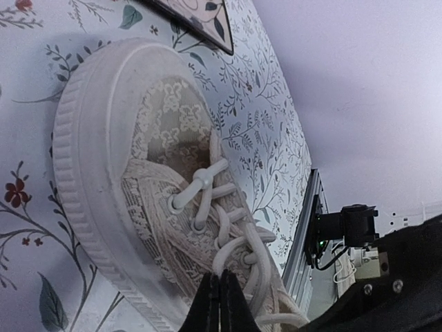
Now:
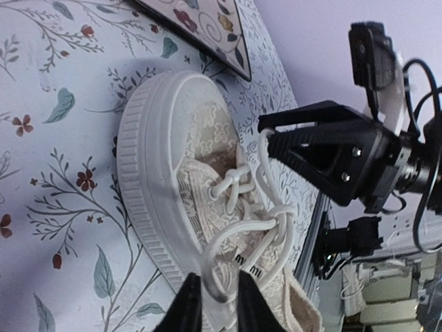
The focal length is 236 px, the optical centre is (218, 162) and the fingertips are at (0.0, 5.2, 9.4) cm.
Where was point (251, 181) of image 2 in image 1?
[230, 180]
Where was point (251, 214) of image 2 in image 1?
[230, 226]
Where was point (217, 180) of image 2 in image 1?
[182, 185]
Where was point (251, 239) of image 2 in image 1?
[229, 261]
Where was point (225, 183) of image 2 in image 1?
[192, 189]
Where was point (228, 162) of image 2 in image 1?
[201, 154]
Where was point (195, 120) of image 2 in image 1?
[148, 105]
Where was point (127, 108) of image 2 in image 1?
[64, 94]
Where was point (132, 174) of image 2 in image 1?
[69, 183]
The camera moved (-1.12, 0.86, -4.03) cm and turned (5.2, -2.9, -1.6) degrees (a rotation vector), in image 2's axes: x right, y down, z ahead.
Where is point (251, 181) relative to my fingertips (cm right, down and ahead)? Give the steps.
In image 1: (230, 180)
Lens distortion: small
With the camera's turn undone = (230, 180) rotated by (-5.2, 2.9, 1.6) degrees = (241, 202)
Disparity in y = 202 - 181 = 21 px
Pixels from centre = 202 - 162 = 40 px
Depth = (focal length * move down - pixels from centre * move ahead) / disparity = (236 * 0.86 - 40 * (-4.03)) / 21 = (202.96 - (-161.2)) / 21 = 364.16 / 21 = 17.3 cm
Right of the camera = (x - centre x) * depth / focal length = (251 - 218) * 17.3 / 236 = 2.4 cm
Down from the camera = (y - centre y) * depth / focal length = (181 - 162) * 17.3 / 236 = 1.4 cm
Offset = (right, down, depth) - fingertips = (2.4, 1.4, 17.3) - (0.0, 5.2, 9.4) = (2.4, -3.8, 7.9) cm
Between the fingers? no
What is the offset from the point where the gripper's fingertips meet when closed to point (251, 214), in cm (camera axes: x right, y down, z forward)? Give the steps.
In image 1: (230, 226)
Lens distortion: small
With the camera's turn undone = (230, 226) rotated by (-5.2, 2.9, 1.6) degrees = (240, 250)
Disparity in y = 250 - 214 = 36 px
Pixels from centre = 250 - 162 = 88 px
Depth = (focal length * move down - pixels from centre * move ahead) / disparity = (236 * 0.86 - 88 * (-4.03)) / 36 = (202.96 - (-354.64)) / 36 = 557.6 / 36 = 15.5 cm
Right of the camera = (x - centre x) * depth / focal length = (251 - 218) * 15.5 / 236 = 2.2 cm
Down from the camera = (y - centre y) * depth / focal length = (214 - 162) * 15.5 / 236 = 3.4 cm
Offset = (right, down, depth) - fingertips = (2.2, 3.4, 15.5) - (0.0, 5.2, 9.4) = (2.2, -1.8, 6.1) cm
Between the fingers? no
